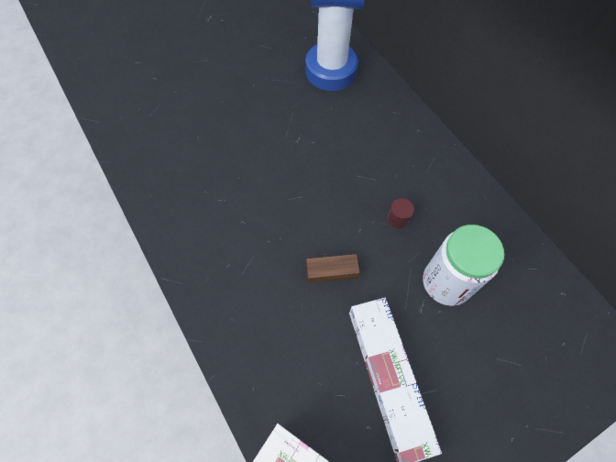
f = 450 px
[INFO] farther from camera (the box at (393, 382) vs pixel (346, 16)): Pixel (346, 16).
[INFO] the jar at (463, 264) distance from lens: 54.7 centimetres.
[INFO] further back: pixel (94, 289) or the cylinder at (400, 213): Pixel (94, 289).
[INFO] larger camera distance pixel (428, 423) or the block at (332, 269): The block at (332, 269).
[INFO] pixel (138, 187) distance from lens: 73.3 centimetres.
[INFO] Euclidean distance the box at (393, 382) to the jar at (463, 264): 17.2 centimetres.
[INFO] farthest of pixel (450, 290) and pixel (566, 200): Pixel (566, 200).
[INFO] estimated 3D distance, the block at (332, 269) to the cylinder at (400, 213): 13.4 centimetres.
